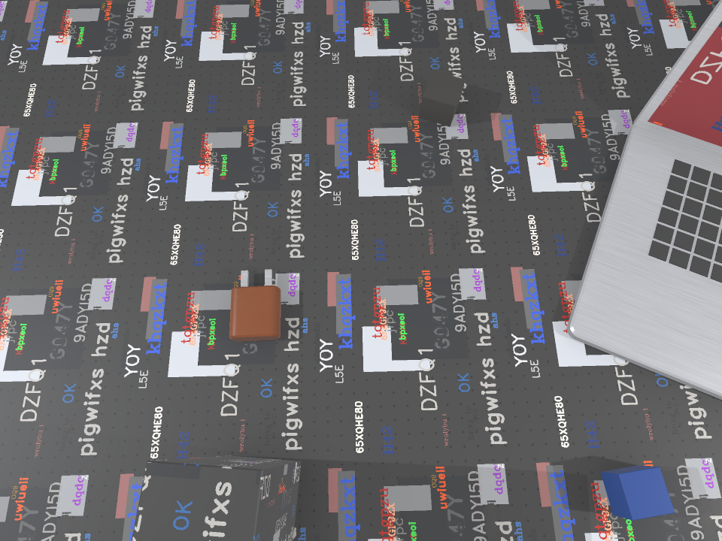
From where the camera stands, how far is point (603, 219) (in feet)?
1.598

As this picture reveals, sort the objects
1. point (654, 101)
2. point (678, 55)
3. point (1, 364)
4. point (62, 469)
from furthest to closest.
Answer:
point (678, 55), point (654, 101), point (1, 364), point (62, 469)

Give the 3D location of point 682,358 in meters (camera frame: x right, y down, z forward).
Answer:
(0.279, 0.076, 0.441)

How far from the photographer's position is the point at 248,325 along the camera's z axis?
445mm

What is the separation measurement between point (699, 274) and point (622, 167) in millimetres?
124

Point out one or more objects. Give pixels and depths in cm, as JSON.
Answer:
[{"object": "plug", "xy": [255, 310], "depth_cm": 44.9}]

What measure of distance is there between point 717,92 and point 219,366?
20.23 inches

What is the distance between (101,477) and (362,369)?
0.770 ft

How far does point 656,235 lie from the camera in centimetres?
47.8

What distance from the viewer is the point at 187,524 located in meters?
0.259

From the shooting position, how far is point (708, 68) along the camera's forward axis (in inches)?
17.68

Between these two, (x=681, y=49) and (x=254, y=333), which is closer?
(x=254, y=333)

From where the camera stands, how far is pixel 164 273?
0.483 meters

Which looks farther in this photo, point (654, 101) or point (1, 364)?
point (654, 101)

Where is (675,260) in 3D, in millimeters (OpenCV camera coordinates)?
(291, -9, 469)

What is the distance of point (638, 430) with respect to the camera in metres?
0.433

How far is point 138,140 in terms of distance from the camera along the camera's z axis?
0.532m

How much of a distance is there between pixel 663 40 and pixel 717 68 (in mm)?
148
